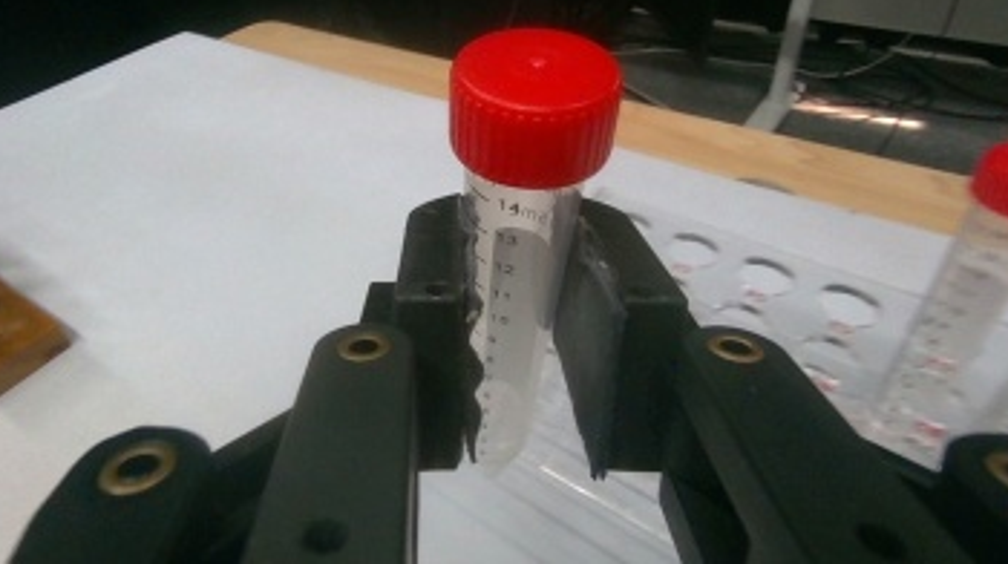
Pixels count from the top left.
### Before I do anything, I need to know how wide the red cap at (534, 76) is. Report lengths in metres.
0.017 metres

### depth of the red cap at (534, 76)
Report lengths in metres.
0.064 metres

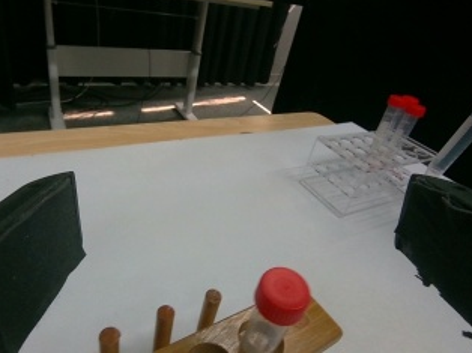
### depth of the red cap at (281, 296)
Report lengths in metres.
0.127 metres

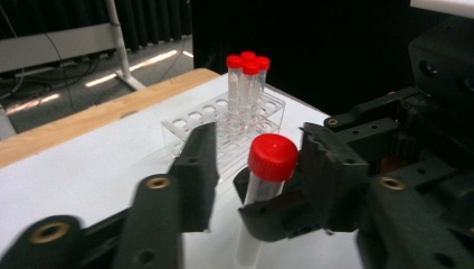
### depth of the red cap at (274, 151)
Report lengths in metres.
0.110 metres

